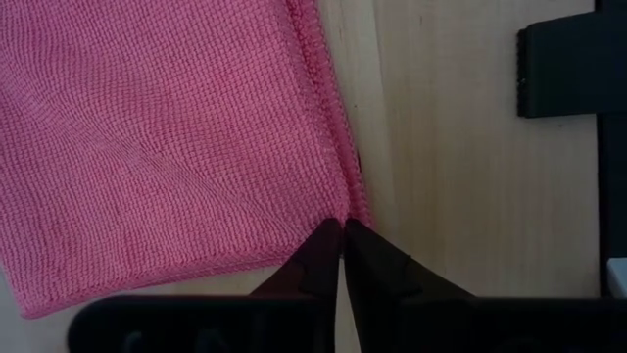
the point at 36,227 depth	5.3 inches
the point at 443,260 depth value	4.5 inches
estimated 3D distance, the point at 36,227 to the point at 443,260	6.6 inches
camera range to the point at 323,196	4.3 inches
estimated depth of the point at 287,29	4.1 inches
